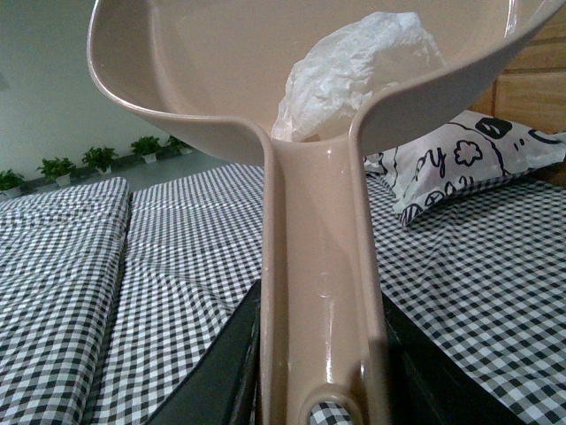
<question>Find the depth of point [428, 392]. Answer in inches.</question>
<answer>About 2.5 inches.</answer>
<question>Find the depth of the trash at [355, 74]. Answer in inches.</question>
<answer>About 5.3 inches.</answer>
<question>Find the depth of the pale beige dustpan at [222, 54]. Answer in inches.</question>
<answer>About 8.1 inches.</answer>
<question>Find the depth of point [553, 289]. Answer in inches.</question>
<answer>About 20.9 inches.</answer>
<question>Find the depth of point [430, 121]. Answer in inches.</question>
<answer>About 4.7 inches.</answer>
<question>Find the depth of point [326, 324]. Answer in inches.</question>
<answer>About 3.3 inches.</answer>
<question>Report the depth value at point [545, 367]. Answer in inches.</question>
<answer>About 16.6 inches.</answer>
